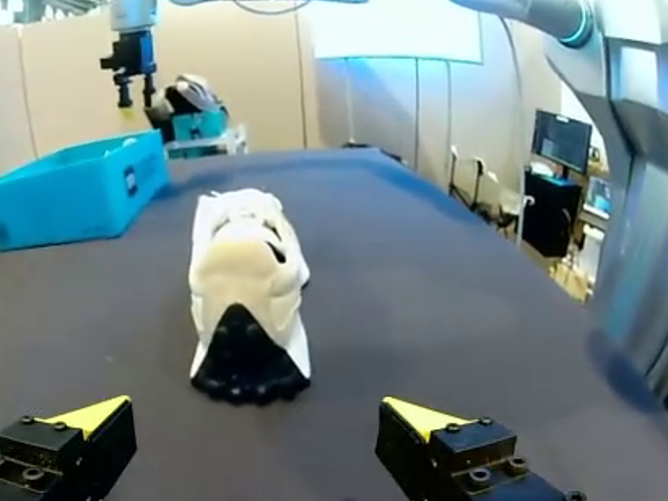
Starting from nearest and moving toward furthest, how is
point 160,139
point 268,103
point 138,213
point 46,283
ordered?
point 46,283 < point 138,213 < point 160,139 < point 268,103

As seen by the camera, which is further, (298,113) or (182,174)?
(298,113)

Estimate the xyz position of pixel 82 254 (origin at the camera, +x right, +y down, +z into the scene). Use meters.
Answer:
(-0.387, 0.001, 0.430)

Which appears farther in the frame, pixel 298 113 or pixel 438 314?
pixel 298 113

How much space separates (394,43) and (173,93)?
1.308 m

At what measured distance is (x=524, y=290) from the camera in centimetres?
39.2

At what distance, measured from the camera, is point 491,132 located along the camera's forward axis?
2.284 metres

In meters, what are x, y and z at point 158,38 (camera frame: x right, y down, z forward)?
(-1.249, -1.704, 2.054)

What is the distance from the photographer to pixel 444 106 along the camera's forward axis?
7.142ft

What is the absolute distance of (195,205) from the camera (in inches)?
24.42

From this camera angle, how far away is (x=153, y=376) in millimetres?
240

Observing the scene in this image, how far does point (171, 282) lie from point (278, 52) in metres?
2.300

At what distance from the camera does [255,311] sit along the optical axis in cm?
20.5

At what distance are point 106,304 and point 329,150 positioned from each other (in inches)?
36.67

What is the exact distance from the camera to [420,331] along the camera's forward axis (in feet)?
1.048

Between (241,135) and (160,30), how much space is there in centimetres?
117.9

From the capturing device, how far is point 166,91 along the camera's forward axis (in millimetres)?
1671

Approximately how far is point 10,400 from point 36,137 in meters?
2.650

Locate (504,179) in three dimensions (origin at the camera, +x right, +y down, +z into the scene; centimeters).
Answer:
(136.7, -55.8, 244.2)

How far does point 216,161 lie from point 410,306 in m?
0.838

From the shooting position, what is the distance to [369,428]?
218mm

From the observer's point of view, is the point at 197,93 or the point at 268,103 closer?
the point at 197,93

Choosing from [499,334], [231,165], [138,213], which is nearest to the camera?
[499,334]
